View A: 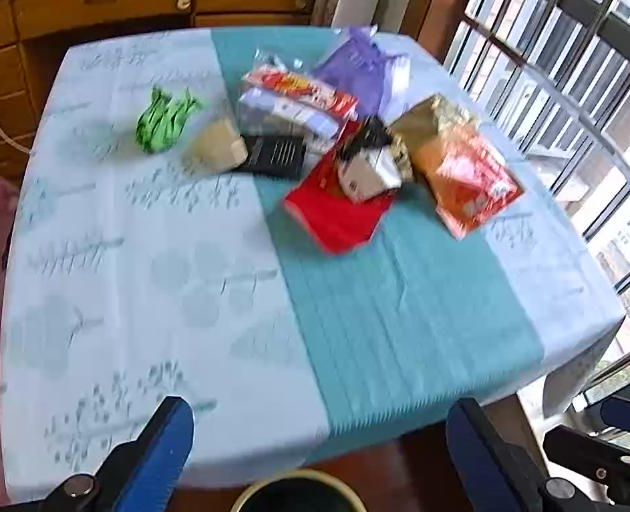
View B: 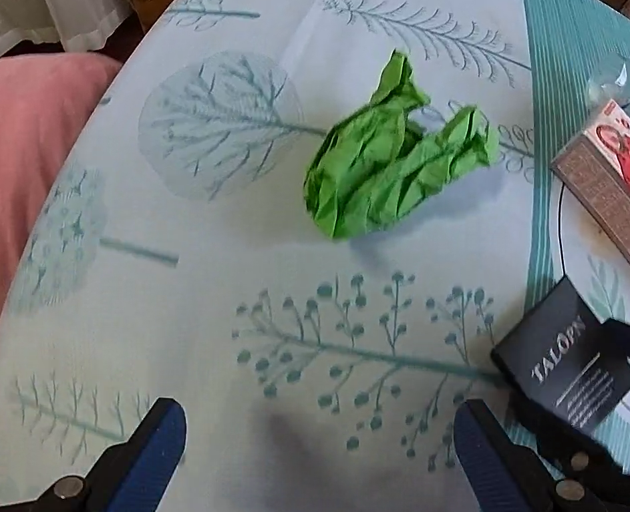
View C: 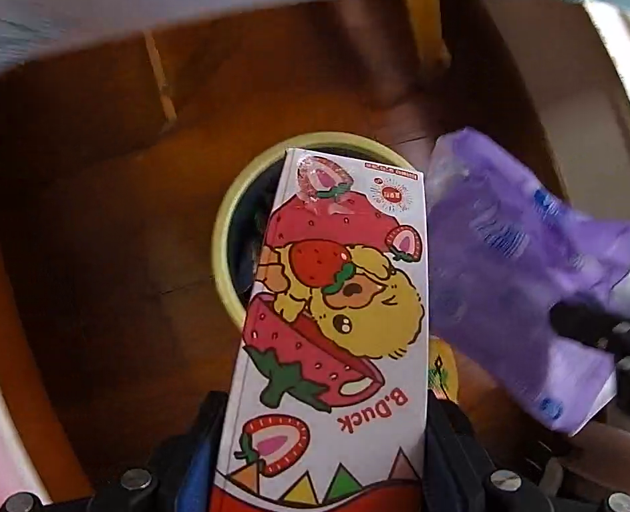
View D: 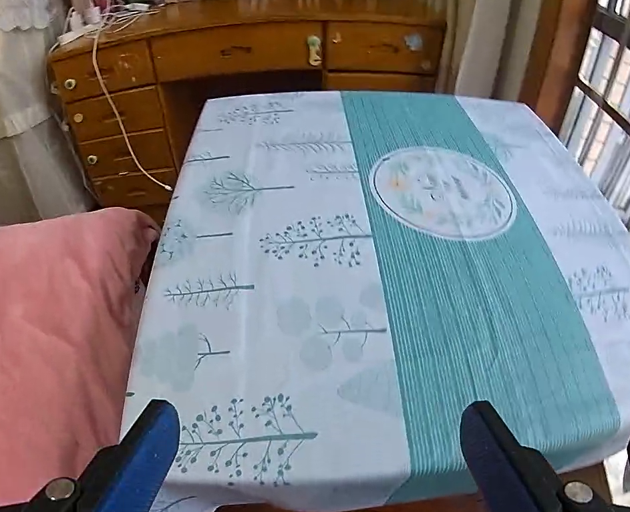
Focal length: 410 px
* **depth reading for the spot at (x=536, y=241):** 47.0 cm
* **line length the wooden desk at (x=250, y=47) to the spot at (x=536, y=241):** 92.3 cm
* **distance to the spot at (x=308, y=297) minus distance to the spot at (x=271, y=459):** 11.2 cm
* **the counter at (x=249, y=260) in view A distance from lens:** 34.6 cm
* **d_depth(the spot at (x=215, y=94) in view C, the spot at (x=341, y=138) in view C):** 22.3 cm
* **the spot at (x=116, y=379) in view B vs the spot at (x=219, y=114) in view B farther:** the spot at (x=219, y=114) in view B
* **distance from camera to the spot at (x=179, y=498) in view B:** 14.2 cm
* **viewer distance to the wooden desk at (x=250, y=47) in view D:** 104.0 cm
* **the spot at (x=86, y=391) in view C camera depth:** 56.0 cm
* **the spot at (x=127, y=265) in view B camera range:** 17.3 cm
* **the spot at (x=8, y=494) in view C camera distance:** 22.5 cm
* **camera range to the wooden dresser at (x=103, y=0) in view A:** 80.7 cm
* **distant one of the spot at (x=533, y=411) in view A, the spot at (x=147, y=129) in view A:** the spot at (x=533, y=411) in view A
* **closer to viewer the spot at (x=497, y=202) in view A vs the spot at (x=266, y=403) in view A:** the spot at (x=266, y=403) in view A
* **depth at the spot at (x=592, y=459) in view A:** 13.2 cm
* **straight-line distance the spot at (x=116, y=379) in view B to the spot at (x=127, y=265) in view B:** 5.1 cm
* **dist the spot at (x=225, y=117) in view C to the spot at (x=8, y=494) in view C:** 59.6 cm
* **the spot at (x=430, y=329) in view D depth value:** 38.1 cm
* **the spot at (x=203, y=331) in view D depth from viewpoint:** 37.9 cm
